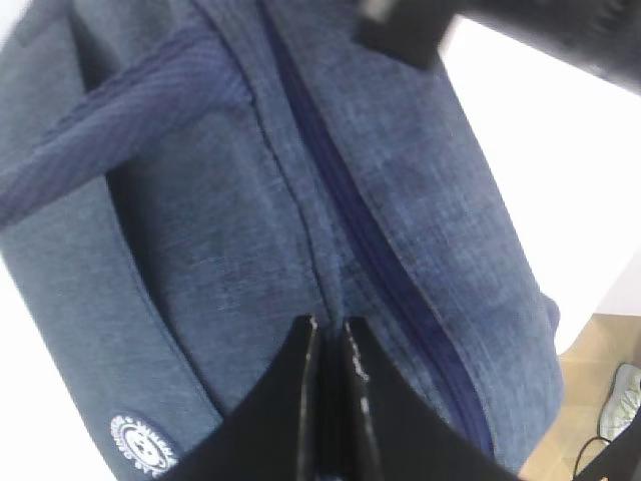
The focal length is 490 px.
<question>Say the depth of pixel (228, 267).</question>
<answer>Approx. 13 centimeters</answer>
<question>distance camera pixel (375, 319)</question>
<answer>Approx. 12 centimeters</answer>
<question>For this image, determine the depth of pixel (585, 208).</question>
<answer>Approx. 49 centimeters</answer>
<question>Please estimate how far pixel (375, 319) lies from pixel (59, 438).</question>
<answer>Approx. 24 centimeters</answer>
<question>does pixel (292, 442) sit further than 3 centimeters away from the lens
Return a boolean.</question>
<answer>True</answer>
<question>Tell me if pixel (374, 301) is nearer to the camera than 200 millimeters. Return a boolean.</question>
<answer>True</answer>
